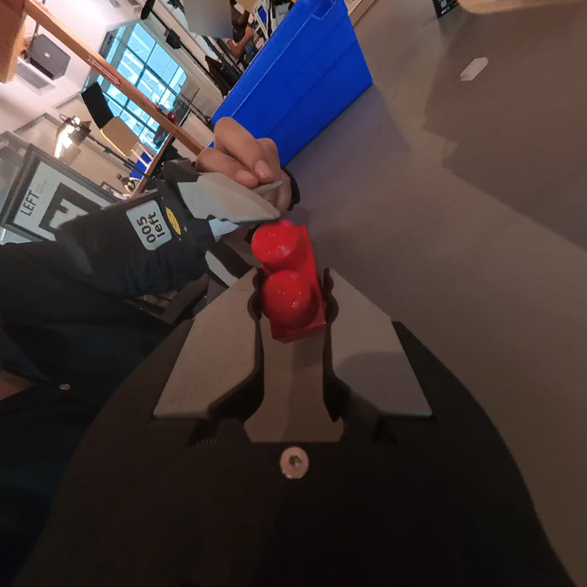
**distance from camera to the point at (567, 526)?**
8.7 centimetres

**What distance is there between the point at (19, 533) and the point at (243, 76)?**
71.3 centimetres

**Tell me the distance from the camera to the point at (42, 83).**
422.9 centimetres

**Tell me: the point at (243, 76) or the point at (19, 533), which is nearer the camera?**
the point at (19, 533)

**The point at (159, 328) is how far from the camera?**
46.8 centimetres

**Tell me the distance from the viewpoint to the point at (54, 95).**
431.5 centimetres

